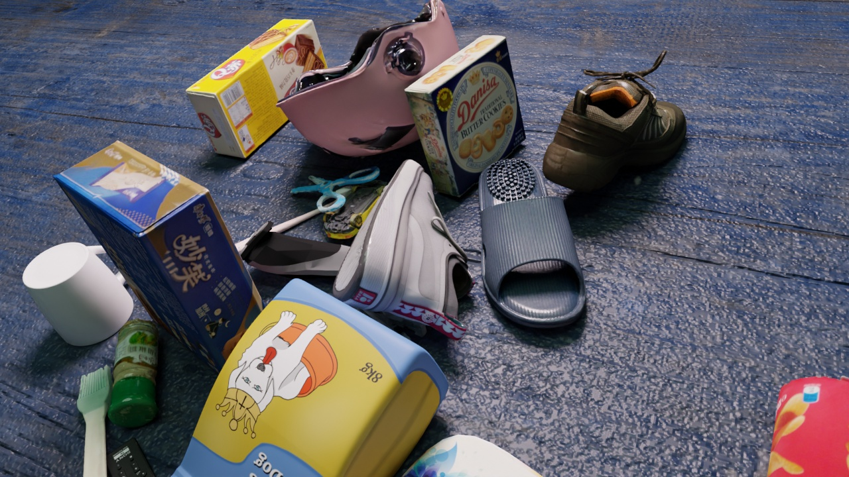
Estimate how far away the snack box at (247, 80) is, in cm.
92.4
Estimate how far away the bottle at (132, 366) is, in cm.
60.2
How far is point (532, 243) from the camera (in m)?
0.611
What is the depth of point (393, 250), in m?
0.598
